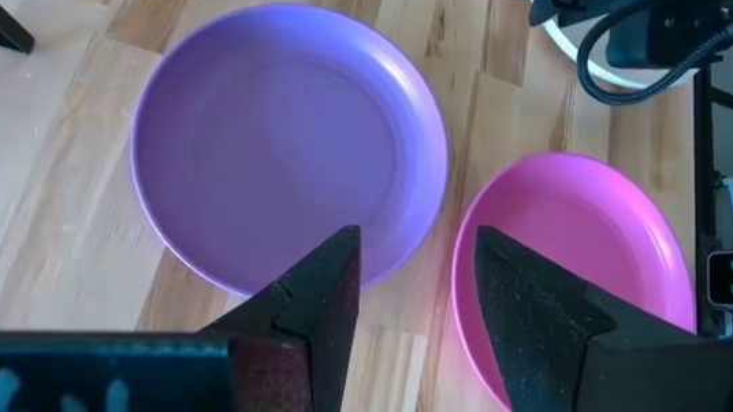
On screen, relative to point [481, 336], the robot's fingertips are higher.
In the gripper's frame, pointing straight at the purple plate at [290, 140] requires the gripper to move down.
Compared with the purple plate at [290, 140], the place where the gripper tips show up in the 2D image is lower.
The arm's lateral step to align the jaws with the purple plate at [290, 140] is 7.4 cm to the left.
